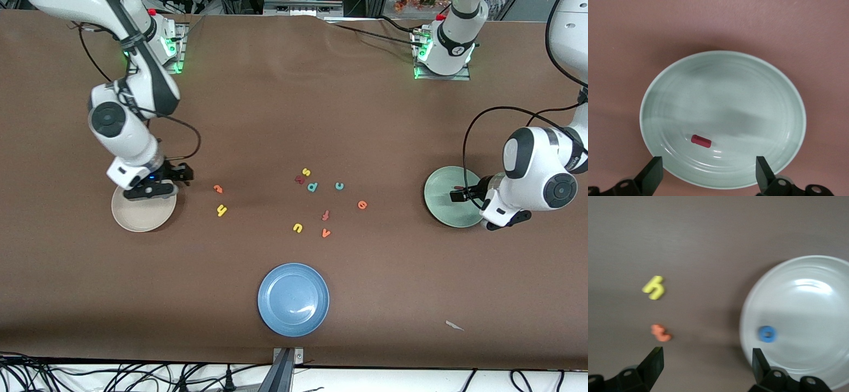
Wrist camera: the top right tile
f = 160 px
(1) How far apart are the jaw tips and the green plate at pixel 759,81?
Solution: 4.0 in
